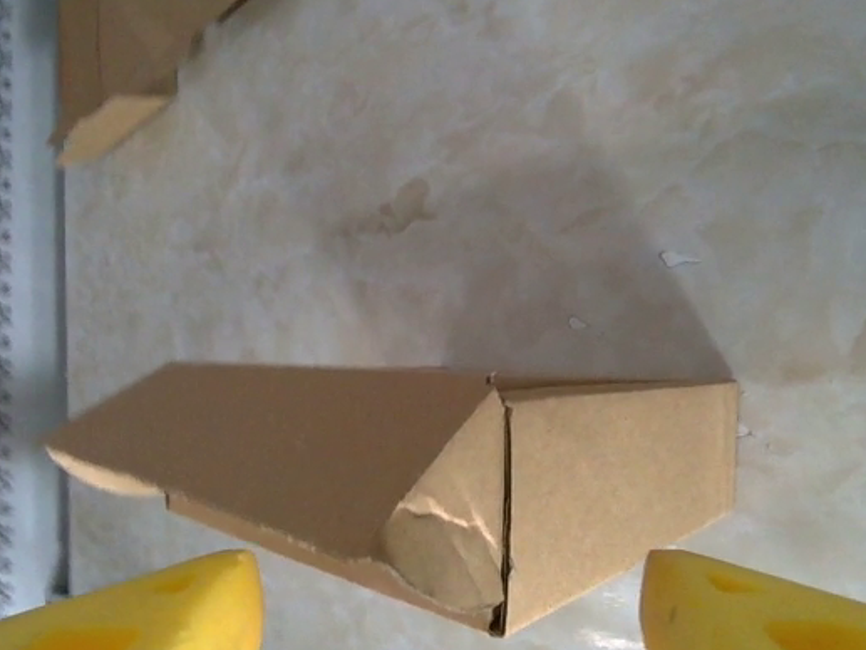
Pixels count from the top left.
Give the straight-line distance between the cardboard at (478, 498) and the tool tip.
Looks like 4.0 centimetres.
